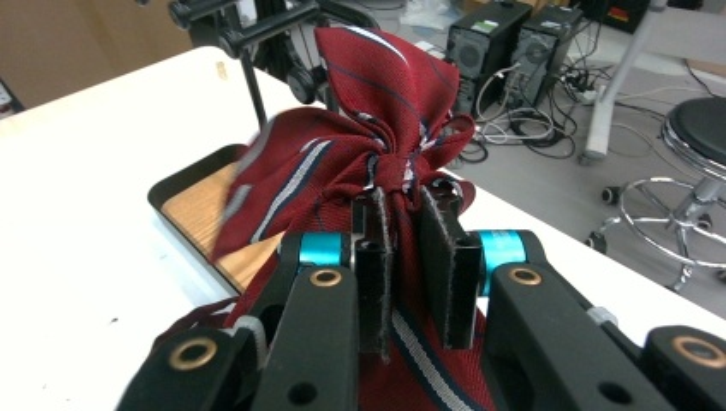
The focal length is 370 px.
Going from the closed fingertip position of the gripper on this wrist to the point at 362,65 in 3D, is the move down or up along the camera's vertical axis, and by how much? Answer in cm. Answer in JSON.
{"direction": "up", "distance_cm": 6.0}

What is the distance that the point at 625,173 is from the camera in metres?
1.338

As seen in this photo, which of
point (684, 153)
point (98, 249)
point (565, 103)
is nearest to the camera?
point (98, 249)

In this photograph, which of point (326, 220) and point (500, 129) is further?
point (500, 129)

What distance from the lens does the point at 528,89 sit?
1.502 metres

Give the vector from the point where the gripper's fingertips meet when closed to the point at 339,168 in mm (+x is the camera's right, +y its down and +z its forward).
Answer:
(-18, -21, 37)

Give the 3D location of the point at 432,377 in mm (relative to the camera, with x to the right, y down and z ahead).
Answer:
(18, 44, 94)

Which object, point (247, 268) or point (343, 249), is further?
point (247, 268)

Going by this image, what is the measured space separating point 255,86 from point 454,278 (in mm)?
248

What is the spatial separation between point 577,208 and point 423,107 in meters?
1.277

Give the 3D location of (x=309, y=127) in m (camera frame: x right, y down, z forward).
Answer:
(-0.024, -0.035, 0.167)

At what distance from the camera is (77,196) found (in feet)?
1.153

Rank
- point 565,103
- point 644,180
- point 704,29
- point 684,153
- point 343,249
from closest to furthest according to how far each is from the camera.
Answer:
point 343,249 < point 684,153 < point 644,180 < point 704,29 < point 565,103

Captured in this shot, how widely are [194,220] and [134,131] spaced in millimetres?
185

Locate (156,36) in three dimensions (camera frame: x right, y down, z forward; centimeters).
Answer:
(-95.2, -77.7, 170.8)

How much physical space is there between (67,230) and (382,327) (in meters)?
0.356

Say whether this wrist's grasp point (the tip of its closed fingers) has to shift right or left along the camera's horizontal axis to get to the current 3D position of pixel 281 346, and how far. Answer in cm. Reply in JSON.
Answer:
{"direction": "left", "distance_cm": 2.0}

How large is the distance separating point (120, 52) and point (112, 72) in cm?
10.1

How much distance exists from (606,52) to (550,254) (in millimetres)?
2236

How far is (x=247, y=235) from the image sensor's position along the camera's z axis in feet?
0.537

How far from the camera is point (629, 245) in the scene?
3.593 ft

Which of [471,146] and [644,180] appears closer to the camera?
[644,180]

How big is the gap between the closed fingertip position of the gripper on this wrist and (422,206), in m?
0.016

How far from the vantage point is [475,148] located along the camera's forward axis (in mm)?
1437

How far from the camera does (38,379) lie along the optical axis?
0.783 ft

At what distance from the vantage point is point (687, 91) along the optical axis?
5.651 feet

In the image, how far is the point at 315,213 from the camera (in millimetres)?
127
